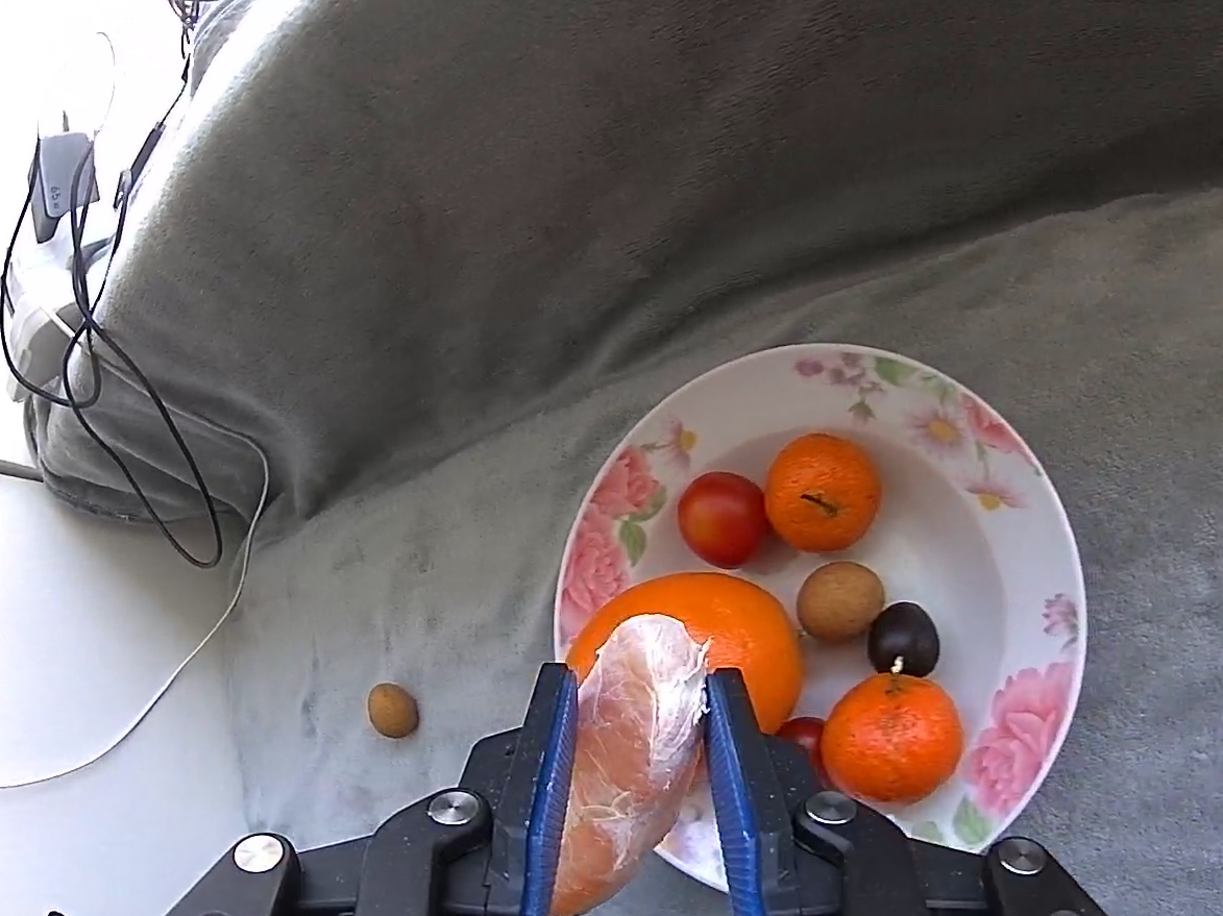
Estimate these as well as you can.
For my lab report, what is the width of the orange at x=822, y=479? Reply in plain English.
Side to side, the width of the orange at x=822, y=479 is about 3.6 cm.
What's the z-distance of the orange at x=822, y=479 from the camera? Reply in plain English.
The orange at x=822, y=479 lies at roughly 18.1 cm from the camera.
